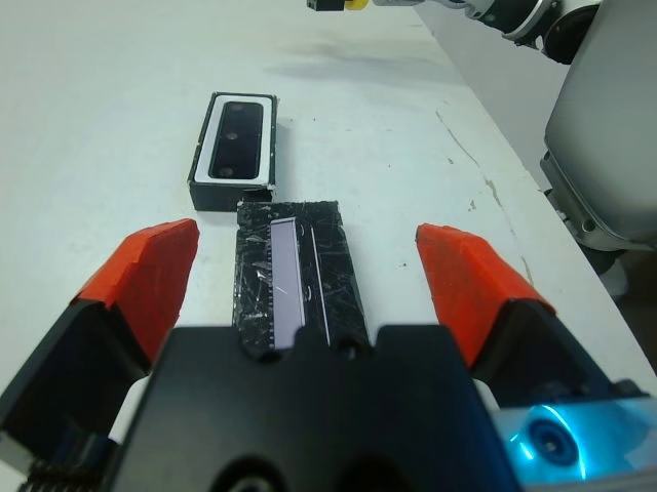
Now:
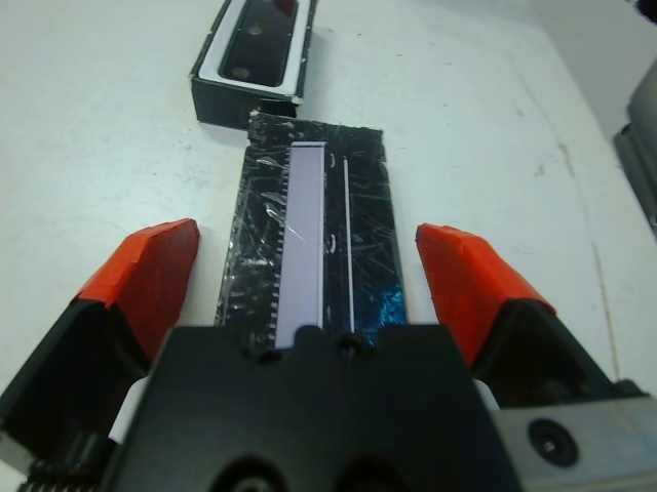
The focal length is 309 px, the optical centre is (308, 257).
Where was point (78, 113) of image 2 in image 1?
[102, 218]
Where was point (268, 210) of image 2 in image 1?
[259, 275]
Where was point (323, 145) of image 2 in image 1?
[294, 219]
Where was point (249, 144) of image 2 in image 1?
[239, 227]
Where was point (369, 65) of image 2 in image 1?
[324, 143]
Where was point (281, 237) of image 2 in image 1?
[271, 294]
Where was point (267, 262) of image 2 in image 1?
[262, 315]
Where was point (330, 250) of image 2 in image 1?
[307, 298]
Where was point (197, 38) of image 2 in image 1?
[187, 143]
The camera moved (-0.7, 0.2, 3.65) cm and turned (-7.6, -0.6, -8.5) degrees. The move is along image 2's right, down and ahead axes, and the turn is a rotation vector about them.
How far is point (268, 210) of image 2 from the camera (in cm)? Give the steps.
Match in image 1: (259, 275)
Lens distortion: small
With the camera's turn undone = (259, 275) rotated by (7.6, 0.6, 8.5) degrees = (263, 227)
Parallax in y = 227 - 210 = 17 px
Pixels from centre = 227 - 257 = -30 px
Depth = (focal length · move down - pixels from centre · move ahead) / parallax = (309 · 0.2 - (-30) · 3.65) / 17 = (61.8 - (-109.5)) / 17 = 171.3 / 17 = 10.1 cm
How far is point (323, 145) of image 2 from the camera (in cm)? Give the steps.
Match in image 1: (294, 219)
Lens distortion: small
With the camera's turn undone = (294, 219) rotated by (7.6, 0.6, 8.5) degrees = (306, 175)
Parallax in y = 175 - 145 = 30 px
Pixels from centre = 175 - 257 = -82 px
Depth = (focal length · move down - pixels from centre · move ahead) / parallax = (309 · 0.2 - (-82) · 3.65) / 30 = (61.8 - (-299.3)) / 30 = 361.1 / 30 = 12.0 cm
